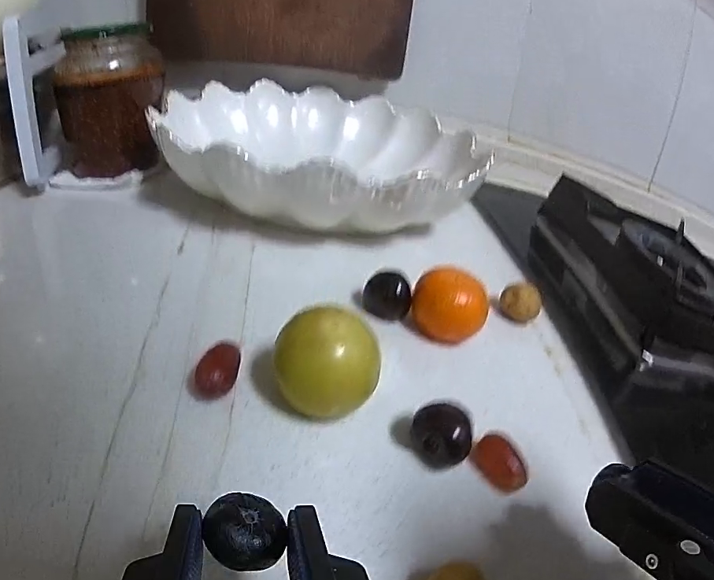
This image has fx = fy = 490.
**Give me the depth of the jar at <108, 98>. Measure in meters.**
Looks like 0.346 m.

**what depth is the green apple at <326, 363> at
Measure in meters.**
About 0.190 m.

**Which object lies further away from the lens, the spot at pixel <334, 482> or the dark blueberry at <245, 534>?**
I'd go with the spot at pixel <334, 482>.

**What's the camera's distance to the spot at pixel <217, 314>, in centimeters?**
Maybe 25.7 cm.

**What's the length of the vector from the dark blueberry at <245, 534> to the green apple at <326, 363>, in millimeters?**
About 92 mm apart.

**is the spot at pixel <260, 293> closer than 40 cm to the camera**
yes

